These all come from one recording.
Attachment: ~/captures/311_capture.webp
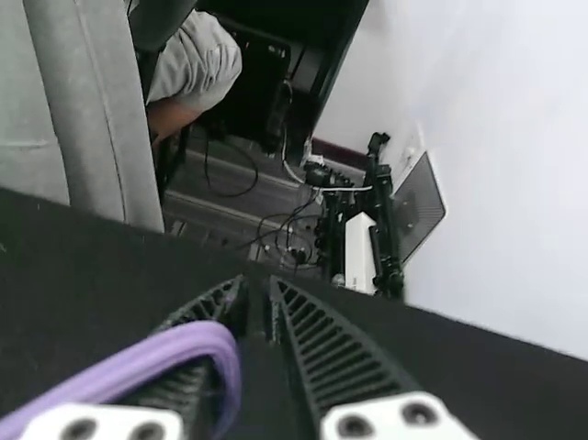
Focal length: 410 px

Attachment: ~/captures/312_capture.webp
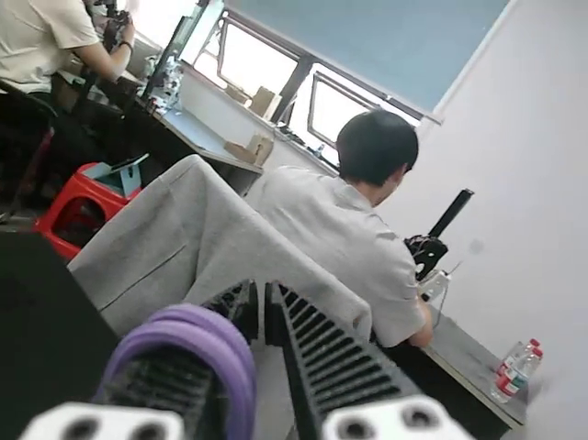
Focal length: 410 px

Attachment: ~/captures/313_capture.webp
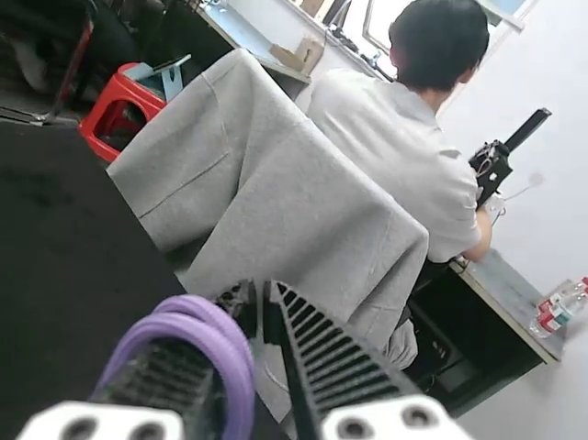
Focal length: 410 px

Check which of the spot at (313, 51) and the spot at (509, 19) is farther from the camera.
The spot at (313, 51).
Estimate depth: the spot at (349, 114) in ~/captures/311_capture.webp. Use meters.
1.588 m.
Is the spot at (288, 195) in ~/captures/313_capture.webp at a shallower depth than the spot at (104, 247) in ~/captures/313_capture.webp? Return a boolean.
False
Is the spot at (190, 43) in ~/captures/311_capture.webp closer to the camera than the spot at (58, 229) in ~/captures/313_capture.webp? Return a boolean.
False
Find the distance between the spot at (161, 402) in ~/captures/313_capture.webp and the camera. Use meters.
0.082 m.
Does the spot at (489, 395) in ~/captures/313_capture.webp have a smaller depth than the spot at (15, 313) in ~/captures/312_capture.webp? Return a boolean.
False
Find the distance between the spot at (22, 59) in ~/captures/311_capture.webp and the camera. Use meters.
0.395 m.
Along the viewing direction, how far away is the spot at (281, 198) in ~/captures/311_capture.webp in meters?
1.443 m.
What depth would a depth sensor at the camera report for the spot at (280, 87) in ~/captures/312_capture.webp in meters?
2.602 m.
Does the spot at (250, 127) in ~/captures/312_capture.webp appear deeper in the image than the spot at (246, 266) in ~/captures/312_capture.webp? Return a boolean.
True
